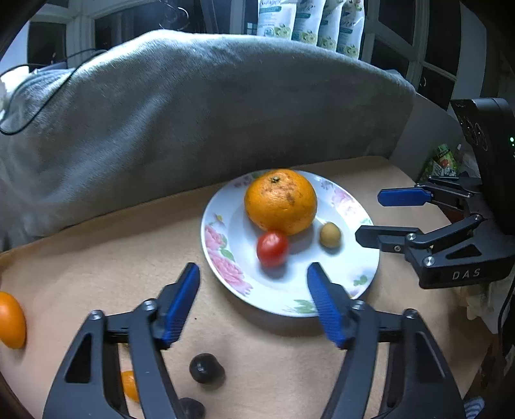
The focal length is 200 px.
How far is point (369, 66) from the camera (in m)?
0.194
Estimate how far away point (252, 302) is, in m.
0.131
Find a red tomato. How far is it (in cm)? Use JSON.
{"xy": [272, 245], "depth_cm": 16.5}
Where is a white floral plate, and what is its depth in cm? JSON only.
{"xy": [229, 236], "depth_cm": 18.9}
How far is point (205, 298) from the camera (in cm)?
16.0
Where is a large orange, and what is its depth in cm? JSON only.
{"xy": [281, 198], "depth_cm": 17.1}
